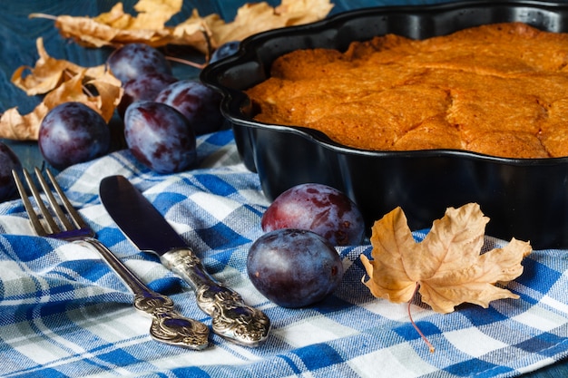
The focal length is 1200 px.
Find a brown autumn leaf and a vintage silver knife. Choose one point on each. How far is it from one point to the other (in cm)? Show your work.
Brown autumn leaf: at (441, 261), depth ≈ 51.8 cm
Vintage silver knife: at (182, 263), depth ≈ 55.8 cm
Difference in the image plane ≈ 11.5 cm
Depth difference = 55.8 - 51.8 = 4.0 cm
Distance = √(difference in the image plane² + depth difference²) = √(11.5² + 4.0²) = 12.2 cm
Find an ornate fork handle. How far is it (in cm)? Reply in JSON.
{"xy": [156, 306], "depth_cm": 52.5}
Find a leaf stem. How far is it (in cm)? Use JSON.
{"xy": [416, 326], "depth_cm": 50.2}
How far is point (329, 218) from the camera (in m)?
0.56
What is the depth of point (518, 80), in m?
0.67
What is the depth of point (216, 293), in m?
0.53
